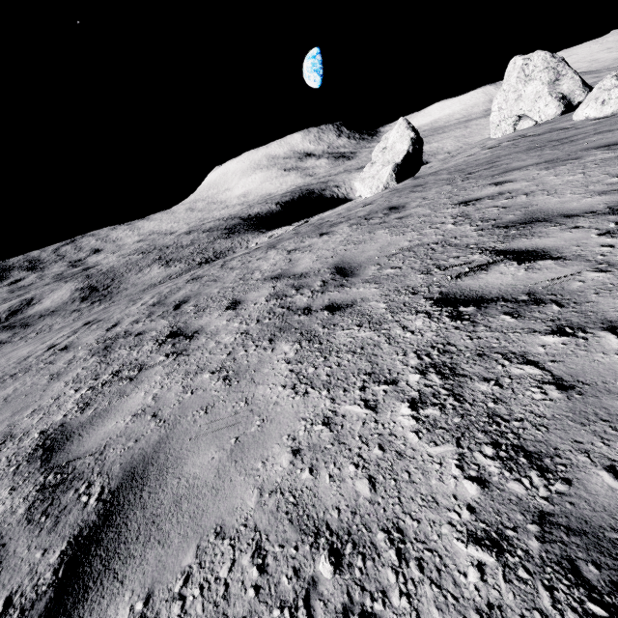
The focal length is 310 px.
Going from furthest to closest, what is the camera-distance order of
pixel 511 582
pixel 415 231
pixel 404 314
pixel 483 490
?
pixel 415 231, pixel 404 314, pixel 483 490, pixel 511 582

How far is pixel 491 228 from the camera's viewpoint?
422 cm

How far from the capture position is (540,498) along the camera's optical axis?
119cm

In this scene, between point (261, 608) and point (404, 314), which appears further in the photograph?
point (404, 314)

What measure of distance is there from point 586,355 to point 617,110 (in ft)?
46.0

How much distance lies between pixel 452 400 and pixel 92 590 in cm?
206

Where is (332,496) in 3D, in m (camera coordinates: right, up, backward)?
(0.11, -0.91, -1.50)

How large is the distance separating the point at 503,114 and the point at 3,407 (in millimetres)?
34982

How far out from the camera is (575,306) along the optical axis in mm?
2145

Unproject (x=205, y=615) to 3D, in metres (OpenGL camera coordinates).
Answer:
(-0.41, -1.21, -1.22)

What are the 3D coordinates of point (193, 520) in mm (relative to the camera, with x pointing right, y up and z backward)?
(-612, -1123, -1638)

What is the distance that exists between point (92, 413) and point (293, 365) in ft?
7.52

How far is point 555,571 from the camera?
3.28 ft

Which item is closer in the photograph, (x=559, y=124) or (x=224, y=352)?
(x=224, y=352)

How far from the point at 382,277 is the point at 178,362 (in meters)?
2.76

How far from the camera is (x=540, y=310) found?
2240 millimetres

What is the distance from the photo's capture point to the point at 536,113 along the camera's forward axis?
24578 mm

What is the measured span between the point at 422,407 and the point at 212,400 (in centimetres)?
174

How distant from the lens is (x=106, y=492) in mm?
2062

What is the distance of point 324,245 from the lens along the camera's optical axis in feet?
23.1

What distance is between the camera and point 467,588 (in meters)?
1.03

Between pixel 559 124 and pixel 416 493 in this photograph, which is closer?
pixel 416 493

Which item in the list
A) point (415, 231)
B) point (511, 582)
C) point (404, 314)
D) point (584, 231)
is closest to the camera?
point (511, 582)
